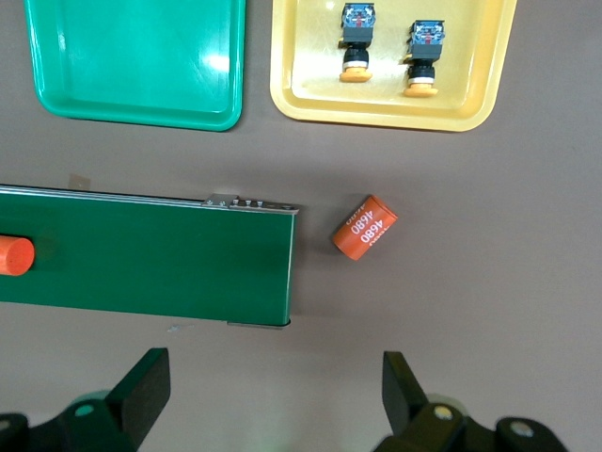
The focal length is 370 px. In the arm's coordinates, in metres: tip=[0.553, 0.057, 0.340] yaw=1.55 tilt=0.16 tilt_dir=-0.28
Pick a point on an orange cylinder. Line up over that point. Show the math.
Orange cylinder: at (372, 217)
Going straight down, the gripper lands at: (302, 204)
Offset right in the picture ≈ 0.089 m
Offset up in the picture ≈ -0.009 m
Picture right, in the arm's axes = (cos(yaw), sin(yaw)) = (cos(1.55), sin(1.55)) = (0.021, 1.000)
Picture up, in the arm's axes = (-sin(yaw), cos(yaw)) = (-1.000, 0.021)
Move = offset right · picture right + offset up · picture up = 0.089 · (0.021, 1.000) + (-0.009) · (-1.000, 0.021) = (0.011, 0.089) m
Goal = tip + move = (0.553, 0.057) + (0.011, 0.089) = (0.564, 0.146) m
Distance to move = √(0.011² + 0.089²) = 0.090 m
Lined up already (within 0.02 m)? 0.090 ≥ 0.02, so no
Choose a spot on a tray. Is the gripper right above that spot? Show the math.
Tray: at (308, 91)
Going straight down, the gripper lands at: (302, 204)
Offset right in the picture ≈ 0.008 m
Offset up in the picture ≈ 0.145 m
Picture right, in the arm's axes = (cos(yaw), sin(yaw)) = (cos(1.55), sin(1.55)) = (0.021, 1.000)
Picture up, in the arm's axes = (-sin(yaw), cos(yaw)) = (-1.000, 0.021)
Move = offset right · picture right + offset up · picture up = 0.008 · (0.021, 1.000) + 0.145 · (-1.000, 0.021) = (-0.145, 0.011) m
Goal = tip + move = (0.553, 0.057) + (-0.145, 0.011) = (0.408, 0.068) m
Distance to move = √((-0.145)² + 0.011²) = 0.145 m
Lined up (within 0.02 m)? 0.145 ≥ 0.02, so no
